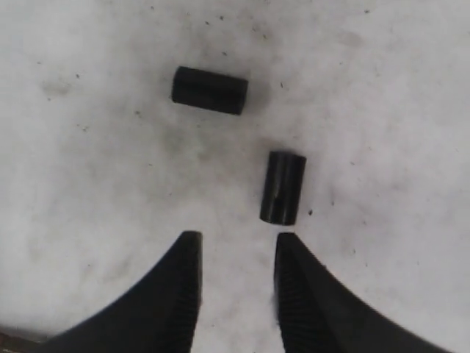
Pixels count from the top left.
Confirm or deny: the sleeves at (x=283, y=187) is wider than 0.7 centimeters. yes
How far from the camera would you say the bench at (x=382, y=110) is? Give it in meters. Somewhere near 0.18 meters.
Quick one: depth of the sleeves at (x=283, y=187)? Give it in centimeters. I'd say 17 centimeters.
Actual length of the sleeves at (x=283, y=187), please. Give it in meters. 0.03 meters, roughly.
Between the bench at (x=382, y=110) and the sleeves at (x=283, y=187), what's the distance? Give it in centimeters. Straight line: 6 centimeters.
